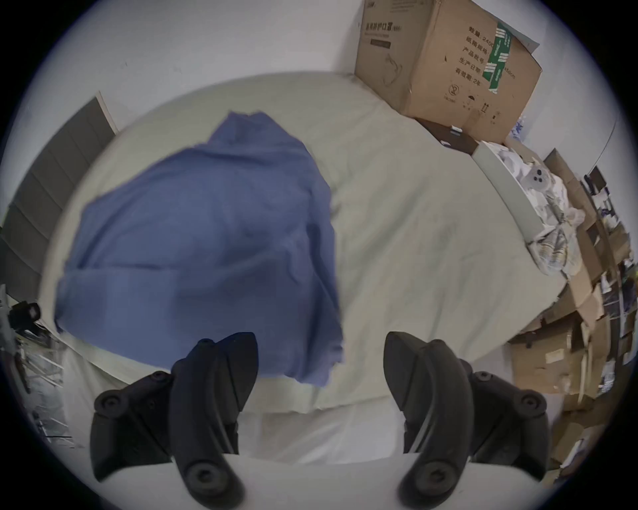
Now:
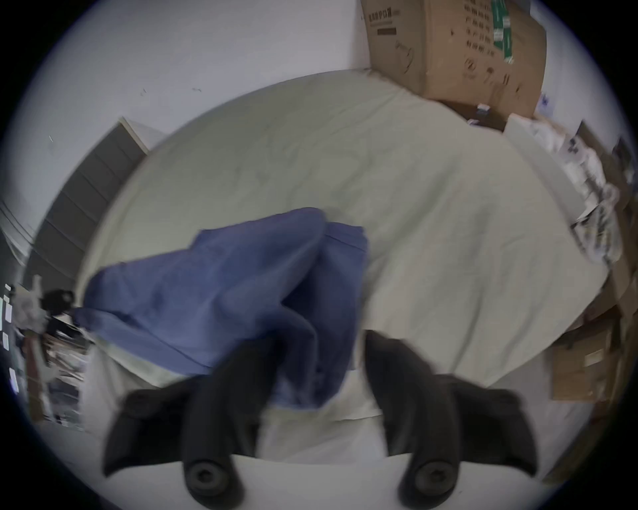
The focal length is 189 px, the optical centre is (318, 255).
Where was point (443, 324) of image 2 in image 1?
[410, 323]
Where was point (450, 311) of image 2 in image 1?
[416, 313]
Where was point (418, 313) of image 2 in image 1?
[389, 314]
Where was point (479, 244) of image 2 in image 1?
[442, 256]
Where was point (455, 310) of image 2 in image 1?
[420, 311]
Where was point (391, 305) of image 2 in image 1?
[367, 308]
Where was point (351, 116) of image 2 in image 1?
[332, 124]
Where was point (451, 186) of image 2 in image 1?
[420, 203]
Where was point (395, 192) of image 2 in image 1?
[370, 206]
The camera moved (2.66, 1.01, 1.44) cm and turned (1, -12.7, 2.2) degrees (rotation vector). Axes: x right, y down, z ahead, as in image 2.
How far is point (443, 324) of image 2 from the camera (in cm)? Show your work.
Match in image 1: (410, 323)
Lens distortion: too large to triangulate
Depth ≈ 13.2 cm
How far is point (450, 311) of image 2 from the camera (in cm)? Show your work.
Match in image 1: (416, 313)
Lens distortion: too large to triangulate
Depth ≈ 13.5 cm
